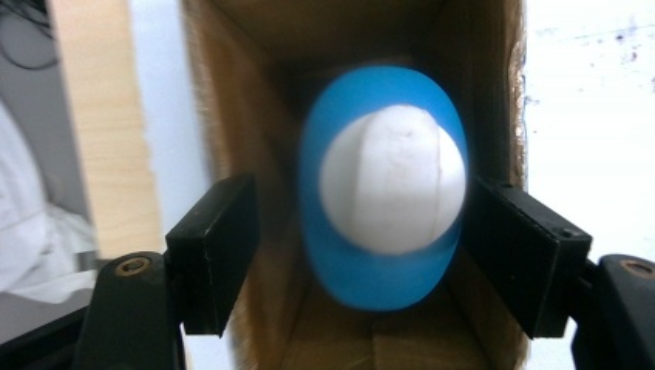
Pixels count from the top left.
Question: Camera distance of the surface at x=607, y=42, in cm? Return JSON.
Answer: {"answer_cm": 23.9}

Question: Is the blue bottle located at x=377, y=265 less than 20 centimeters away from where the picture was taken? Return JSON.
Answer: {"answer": true}

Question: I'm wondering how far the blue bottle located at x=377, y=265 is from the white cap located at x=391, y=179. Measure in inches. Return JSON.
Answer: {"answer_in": 0.9}

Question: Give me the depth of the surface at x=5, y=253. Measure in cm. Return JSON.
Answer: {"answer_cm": 100.2}

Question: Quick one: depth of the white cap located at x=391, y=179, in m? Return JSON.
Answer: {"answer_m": 0.073}

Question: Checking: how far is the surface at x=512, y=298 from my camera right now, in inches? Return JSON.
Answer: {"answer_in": 3.1}

